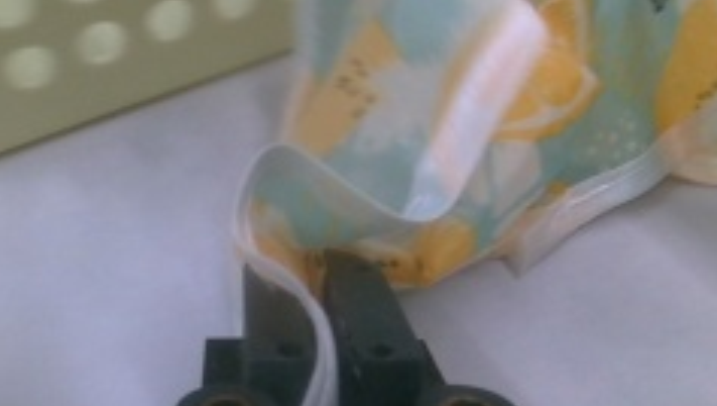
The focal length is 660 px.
Prompt: What's the camera's distance to point 13,89? Tell me briefly.
Response: 12.5 cm or so.

Prompt: Quick one: depth of point 485,271? Answer in a sentence.
Response: I'd say 11.7 cm.

Prompt: Straight-line distance, point 325,237 to point 479,337? Answer in a sentence.
Response: The distance is about 2.9 cm.

Prompt: Looking at this photo, would you say point 479,337 is nearer to the camera than point 667,349?
Response: Yes

Prompt: how far between point 186,328 and point 485,271
Tell me briefly.
Response: About 5.5 cm apart.

